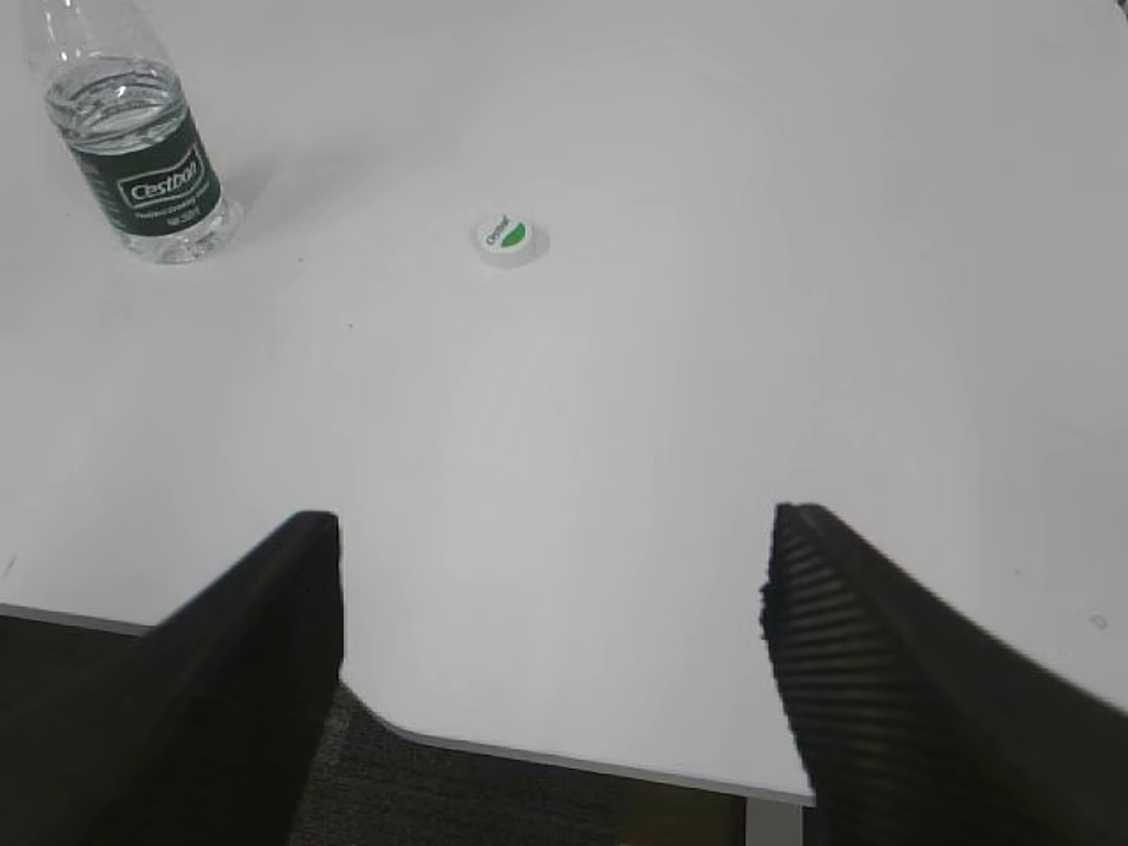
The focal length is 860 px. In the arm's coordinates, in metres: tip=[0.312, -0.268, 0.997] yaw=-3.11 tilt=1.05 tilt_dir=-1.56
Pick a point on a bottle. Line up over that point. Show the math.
Bottle: at (99, 62)
Spot straight below the gripper: (523, 842)
Gap right in the image: about -0.179 m
Gap up in the image: about 0.273 m
Image right, in the arm's axes = (cos(yaw), sin(yaw)) = (cos(-3.11), sin(-3.11)) = (-1.000, -0.032)
Image up, in the arm's axes = (-sin(yaw), cos(yaw)) = (0.032, -1.000)
Move = gap right * image right + gap up * image up = -0.179 * (-1.000, -0.032) + 0.273 * (0.032, -1.000) = (0.188, -0.267) m
Target = tip + move = (0.312, -0.268) + (0.188, -0.267) = (0.500, -0.535) m
Distance to move = sqrt(0.188^2 + (-0.267)^2) = 0.327 m
Already lined up (within 0.02 m)? 0.327 >= 0.02, so no
